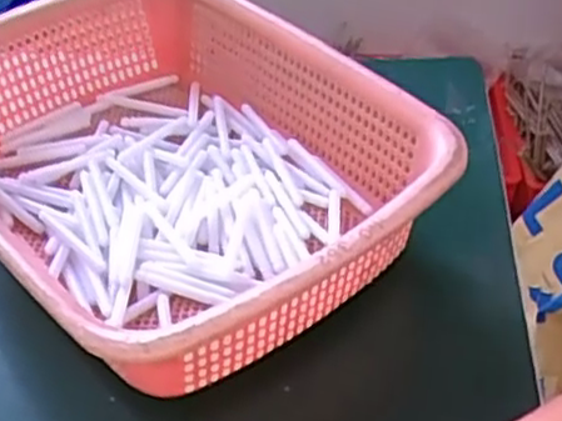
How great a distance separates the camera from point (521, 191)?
1386 millimetres

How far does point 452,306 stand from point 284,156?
0.139 meters

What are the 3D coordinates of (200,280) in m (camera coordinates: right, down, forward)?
(-0.041, 0.036, 0.422)

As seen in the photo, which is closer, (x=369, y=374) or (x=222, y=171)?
(x=369, y=374)

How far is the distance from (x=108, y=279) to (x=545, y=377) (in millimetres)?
879

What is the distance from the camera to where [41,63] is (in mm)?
523

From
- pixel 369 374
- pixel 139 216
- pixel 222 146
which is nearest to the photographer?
pixel 369 374

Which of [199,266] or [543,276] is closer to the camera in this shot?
[199,266]

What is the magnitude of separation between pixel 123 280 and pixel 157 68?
7.67 inches

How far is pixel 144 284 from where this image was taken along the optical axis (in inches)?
16.64

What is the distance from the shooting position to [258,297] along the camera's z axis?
33.2cm

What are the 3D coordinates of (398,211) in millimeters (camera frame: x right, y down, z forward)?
(52, 1, 364)

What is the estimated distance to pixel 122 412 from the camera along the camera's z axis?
383 millimetres

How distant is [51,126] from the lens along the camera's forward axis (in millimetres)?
517

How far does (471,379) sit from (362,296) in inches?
2.65

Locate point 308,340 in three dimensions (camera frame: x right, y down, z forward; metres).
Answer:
(0.013, 0.064, 0.401)

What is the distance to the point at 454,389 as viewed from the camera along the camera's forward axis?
407mm

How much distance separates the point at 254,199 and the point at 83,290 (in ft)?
0.351

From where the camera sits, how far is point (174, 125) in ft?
1.702

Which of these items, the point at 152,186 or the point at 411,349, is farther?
the point at 152,186

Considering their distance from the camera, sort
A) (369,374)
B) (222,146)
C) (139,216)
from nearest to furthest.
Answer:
(369,374) < (139,216) < (222,146)

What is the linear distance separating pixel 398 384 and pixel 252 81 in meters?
0.217

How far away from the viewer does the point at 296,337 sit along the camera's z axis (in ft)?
1.307
